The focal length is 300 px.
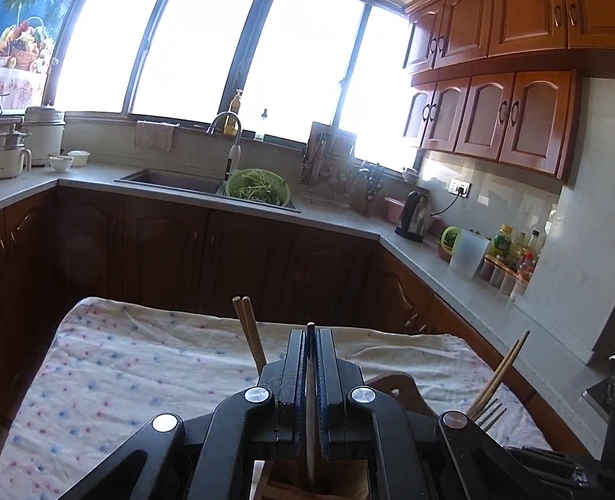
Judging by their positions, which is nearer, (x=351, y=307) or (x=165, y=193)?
(x=165, y=193)

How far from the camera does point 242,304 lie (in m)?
0.141

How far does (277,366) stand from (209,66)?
75.83 inches

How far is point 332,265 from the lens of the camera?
4.182 ft

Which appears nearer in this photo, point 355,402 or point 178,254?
point 355,402

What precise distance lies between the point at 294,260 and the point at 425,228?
64.2 cm

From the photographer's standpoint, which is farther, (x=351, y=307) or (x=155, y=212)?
(x=351, y=307)

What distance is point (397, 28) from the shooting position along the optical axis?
159.5cm

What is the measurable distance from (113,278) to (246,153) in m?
0.939

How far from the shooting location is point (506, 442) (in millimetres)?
324

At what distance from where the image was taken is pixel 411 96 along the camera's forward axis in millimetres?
1618

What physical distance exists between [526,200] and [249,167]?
141.4cm

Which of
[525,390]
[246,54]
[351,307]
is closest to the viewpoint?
[525,390]

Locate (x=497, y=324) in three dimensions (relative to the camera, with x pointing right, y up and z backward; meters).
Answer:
(0.494, -0.189, -0.643)

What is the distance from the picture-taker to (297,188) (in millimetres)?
1602

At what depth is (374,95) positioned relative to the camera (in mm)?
1754

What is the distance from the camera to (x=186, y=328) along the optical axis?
426mm

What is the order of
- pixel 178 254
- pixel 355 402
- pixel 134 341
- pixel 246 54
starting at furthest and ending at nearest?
pixel 246 54 > pixel 178 254 > pixel 134 341 > pixel 355 402

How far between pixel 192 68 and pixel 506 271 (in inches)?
77.06

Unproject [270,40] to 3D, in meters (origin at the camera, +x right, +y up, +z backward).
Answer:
(-0.225, 1.305, -1.518)

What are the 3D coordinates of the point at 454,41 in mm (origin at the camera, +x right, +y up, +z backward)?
(708, 1018, -1056)

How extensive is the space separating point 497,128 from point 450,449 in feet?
4.190

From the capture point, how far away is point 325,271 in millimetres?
1280
